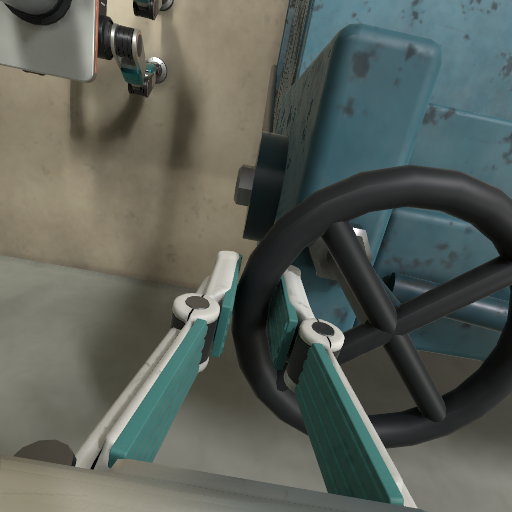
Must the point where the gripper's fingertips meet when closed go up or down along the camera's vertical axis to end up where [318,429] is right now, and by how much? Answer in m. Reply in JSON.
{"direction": "down", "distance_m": 0.034}

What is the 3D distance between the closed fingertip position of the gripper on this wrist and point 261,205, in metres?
0.261

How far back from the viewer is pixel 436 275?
31.5cm

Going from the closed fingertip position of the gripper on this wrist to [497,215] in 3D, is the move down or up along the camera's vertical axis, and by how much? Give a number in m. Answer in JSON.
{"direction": "up", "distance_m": 0.035}

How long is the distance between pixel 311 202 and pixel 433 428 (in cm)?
14.2

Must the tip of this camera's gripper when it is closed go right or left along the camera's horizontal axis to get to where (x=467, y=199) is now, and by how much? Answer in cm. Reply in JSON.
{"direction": "right", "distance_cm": 8.7}

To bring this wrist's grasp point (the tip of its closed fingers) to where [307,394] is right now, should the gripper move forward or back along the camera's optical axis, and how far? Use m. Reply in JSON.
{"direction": "back", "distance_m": 0.056}

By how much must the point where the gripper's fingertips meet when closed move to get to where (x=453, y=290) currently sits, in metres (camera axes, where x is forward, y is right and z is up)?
(-0.011, 0.093, 0.002)

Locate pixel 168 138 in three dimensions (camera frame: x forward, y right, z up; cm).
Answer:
(152.5, -38.8, 52.1)

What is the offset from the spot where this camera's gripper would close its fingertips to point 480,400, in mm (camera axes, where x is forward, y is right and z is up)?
(8, 118, -57)

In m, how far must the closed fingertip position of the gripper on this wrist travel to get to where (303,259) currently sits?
0.125

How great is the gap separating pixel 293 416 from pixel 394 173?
0.131 m

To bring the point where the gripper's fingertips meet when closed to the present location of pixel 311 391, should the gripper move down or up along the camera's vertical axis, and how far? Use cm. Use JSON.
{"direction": "down", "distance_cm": 2.7}

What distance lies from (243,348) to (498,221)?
126 millimetres

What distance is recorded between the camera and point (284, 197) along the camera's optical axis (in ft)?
1.219

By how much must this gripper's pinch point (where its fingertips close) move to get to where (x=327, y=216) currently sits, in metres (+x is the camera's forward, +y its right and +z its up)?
(-0.028, 0.031, 0.035)

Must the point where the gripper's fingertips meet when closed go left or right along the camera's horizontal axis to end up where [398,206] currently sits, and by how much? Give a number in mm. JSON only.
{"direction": "right", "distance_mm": 61}

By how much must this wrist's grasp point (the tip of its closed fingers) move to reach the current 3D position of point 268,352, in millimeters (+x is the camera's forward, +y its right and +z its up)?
(3, 7, -31)

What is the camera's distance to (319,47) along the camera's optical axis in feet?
2.221

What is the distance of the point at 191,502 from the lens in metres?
0.045
